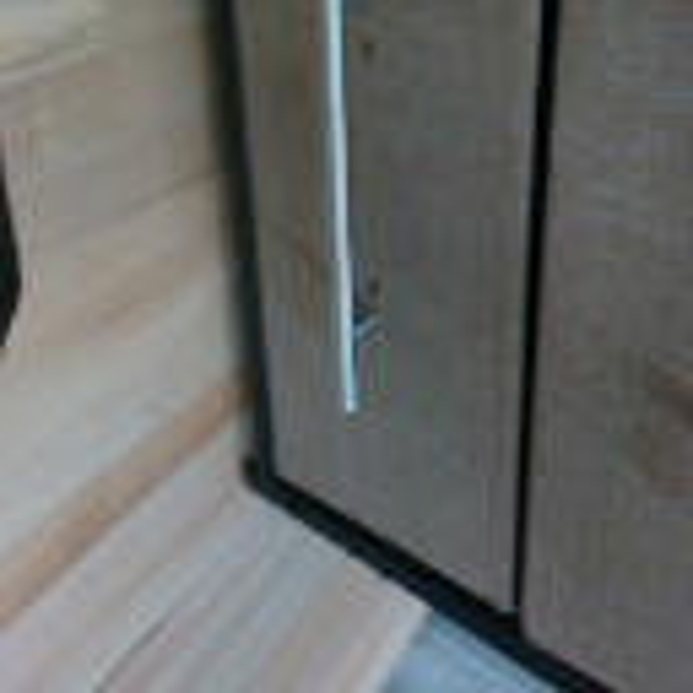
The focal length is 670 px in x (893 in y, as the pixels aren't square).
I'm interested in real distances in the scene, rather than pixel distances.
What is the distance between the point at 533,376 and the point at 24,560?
303mm

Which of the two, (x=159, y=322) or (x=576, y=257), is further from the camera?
(x=159, y=322)

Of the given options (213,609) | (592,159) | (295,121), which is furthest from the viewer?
(213,609)

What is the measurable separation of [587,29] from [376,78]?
0.11 meters

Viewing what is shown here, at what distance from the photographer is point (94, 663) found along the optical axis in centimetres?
44.8

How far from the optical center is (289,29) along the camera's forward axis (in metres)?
0.40

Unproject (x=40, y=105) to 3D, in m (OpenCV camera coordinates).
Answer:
(-0.166, -0.097, 0.364)

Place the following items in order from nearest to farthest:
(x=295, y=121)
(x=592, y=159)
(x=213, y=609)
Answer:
(x=592, y=159) < (x=295, y=121) < (x=213, y=609)

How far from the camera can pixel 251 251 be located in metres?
0.46

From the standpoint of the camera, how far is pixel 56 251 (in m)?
0.39

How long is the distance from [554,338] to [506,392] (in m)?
0.04

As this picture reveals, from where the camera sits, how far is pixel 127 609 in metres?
0.46

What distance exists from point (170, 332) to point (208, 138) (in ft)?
0.34

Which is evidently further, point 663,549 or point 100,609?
point 100,609

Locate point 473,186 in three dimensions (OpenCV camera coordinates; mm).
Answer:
(66, -62, 349)

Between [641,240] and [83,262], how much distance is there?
0.30m

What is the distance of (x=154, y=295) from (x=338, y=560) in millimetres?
312

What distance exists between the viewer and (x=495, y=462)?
0.38m

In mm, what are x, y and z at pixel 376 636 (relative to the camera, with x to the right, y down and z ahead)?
(32, 243, 747)

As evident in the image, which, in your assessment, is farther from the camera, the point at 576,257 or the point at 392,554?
the point at 392,554

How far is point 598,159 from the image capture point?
30.8cm

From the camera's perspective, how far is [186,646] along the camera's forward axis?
1.687 feet

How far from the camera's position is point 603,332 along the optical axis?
0.33 m
